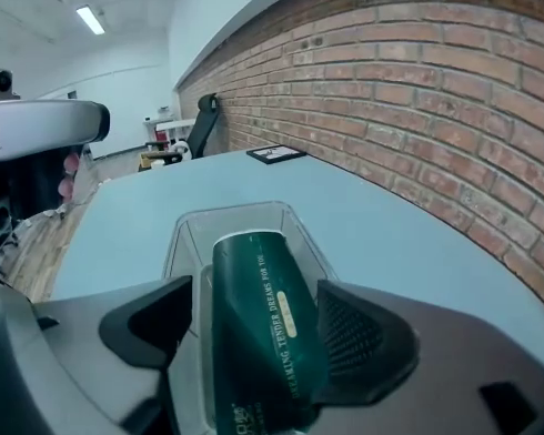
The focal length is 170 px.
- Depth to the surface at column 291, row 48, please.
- Around 49.6 cm
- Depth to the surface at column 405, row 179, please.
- Around 40.2 cm
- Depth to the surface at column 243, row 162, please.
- Around 58.9 cm
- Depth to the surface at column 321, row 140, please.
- Around 59.5 cm
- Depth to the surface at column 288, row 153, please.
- Around 65.1 cm
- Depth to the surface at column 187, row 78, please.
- Around 199.0 cm
